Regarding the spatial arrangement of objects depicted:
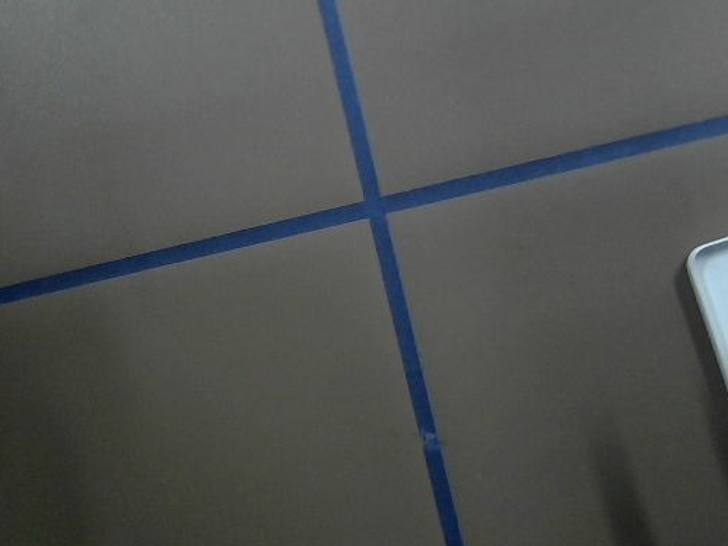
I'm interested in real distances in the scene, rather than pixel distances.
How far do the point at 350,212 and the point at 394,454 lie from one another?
0.137 m

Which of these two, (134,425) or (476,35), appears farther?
(134,425)

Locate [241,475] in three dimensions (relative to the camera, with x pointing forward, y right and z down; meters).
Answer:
(0.389, -0.070, 0.115)

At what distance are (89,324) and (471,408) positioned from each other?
0.736ft

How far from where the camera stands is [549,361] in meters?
0.362

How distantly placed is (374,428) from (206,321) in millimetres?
112

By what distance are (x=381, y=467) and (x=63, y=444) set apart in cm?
18.8

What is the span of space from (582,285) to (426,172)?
0.339 ft

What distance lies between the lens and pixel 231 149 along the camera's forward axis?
1.261 feet

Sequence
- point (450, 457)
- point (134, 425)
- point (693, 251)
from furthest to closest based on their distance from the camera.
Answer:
point (134, 425)
point (450, 457)
point (693, 251)

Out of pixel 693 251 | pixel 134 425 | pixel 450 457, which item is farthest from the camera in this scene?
pixel 134 425

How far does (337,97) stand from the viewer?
0.375m

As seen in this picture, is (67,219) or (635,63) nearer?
(635,63)

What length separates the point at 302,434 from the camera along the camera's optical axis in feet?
1.258

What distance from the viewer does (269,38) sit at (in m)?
0.379

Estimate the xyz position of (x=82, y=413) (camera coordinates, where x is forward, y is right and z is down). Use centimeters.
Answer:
(40.2, -16.4, 8.2)

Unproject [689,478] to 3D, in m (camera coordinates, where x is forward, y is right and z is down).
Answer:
(0.353, 0.173, 0.109)

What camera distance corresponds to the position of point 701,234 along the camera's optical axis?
34.8 centimetres

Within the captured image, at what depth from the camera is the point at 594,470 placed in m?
0.360

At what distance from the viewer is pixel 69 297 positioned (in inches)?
15.80

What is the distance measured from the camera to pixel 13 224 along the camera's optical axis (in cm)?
40.5

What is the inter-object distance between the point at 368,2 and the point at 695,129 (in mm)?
186
